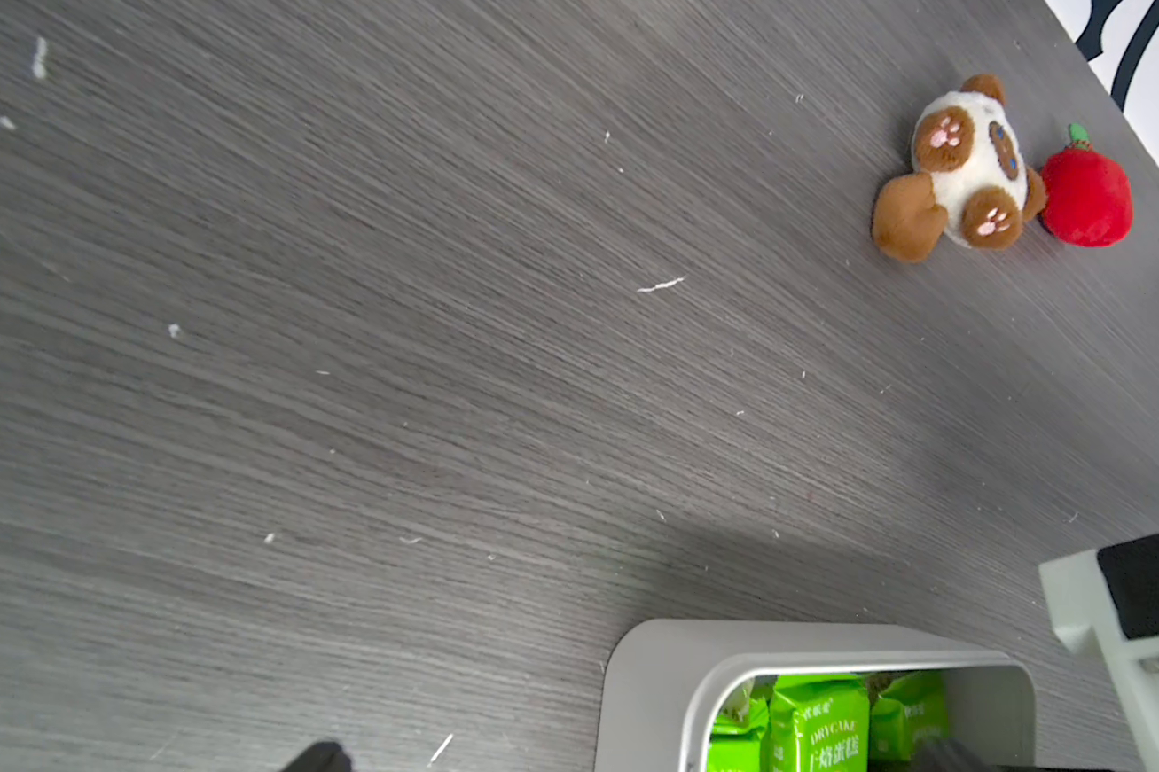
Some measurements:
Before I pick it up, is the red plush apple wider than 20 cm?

no

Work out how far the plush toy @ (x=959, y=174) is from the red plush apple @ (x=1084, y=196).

about 14.3 cm

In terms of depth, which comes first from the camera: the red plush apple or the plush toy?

the plush toy

